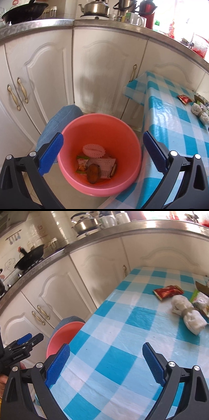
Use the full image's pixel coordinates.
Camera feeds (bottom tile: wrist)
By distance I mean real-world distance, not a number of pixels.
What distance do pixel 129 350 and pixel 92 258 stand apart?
55.6 centimetres

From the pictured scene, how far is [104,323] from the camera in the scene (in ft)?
0.749

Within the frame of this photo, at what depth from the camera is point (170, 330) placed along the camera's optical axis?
0.524ft

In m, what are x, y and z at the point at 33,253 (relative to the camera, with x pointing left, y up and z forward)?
(0.533, 0.466, 0.490)

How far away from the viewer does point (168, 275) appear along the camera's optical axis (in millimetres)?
286

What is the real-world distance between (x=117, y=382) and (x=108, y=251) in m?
0.530

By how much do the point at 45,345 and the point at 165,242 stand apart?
35.99 inches

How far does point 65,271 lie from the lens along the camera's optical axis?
0.619 metres

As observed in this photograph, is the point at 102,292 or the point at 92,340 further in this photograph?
the point at 102,292

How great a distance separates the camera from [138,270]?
37.5 cm

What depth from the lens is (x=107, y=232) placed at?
0.327 meters

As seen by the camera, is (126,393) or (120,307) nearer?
(126,393)

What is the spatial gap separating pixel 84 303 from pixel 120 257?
20.34 inches

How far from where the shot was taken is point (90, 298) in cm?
87.0

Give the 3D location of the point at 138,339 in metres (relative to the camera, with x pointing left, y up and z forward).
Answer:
(-0.063, -0.045, 0.174)

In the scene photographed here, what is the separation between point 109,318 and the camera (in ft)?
0.772
